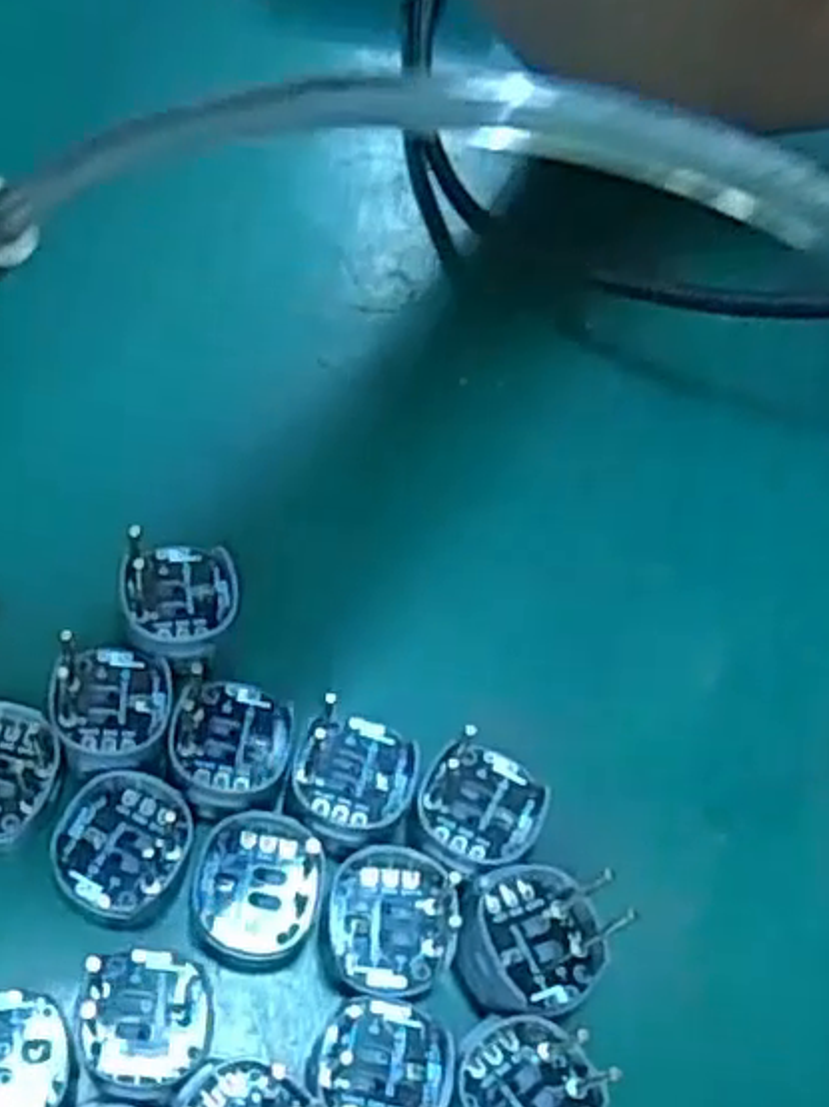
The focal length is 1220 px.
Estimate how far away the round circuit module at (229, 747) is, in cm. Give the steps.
Endpoints: (229, 679), (229, 812)
Actual span ≈ 2.7 cm
Apparent span = 812 - 679 = 133 px
Depth = focal length × actual span / apparent span = 1220 × 2.7 / 133 = 24.8 cm
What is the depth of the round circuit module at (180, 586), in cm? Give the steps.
Endpoints: (179, 543), (179, 661)
Actual span ≈ 2.5 cm
Apparent span = 661 - 543 = 118 px
Depth = focal length × actual span / apparent span = 1220 × 2.5 / 118 = 25.8 cm
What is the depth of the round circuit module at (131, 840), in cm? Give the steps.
Endpoints: (122, 770), (122, 929)
Actual span ≈ 3.1 cm
Apparent span = 929 - 770 = 159 px
Depth = focal length × actual span / apparent span = 1220 × 3.1 / 159 = 23.8 cm
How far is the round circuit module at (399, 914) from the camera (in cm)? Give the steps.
Endpoints: (390, 845), (390, 1001)
Actual span ≈ 3.0 cm
Apparent span = 1001 - 845 = 156 px
Depth = focal length × actual span / apparent span = 1220 × 3.0 / 156 = 23.5 cm
